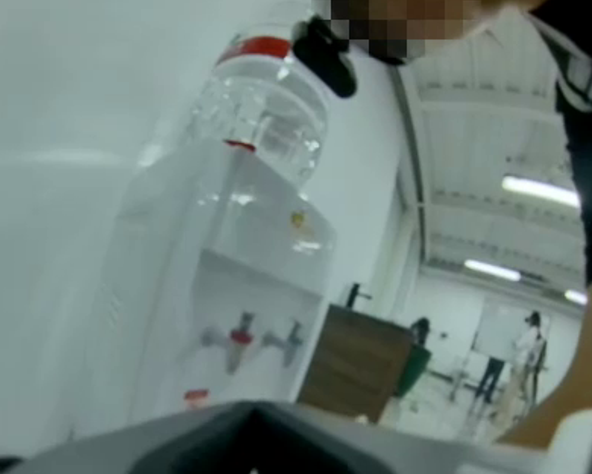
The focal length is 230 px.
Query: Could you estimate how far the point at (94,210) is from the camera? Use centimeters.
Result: 34.6 cm.
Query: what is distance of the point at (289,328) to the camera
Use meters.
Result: 0.335 m.
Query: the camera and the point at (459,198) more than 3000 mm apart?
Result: Yes.
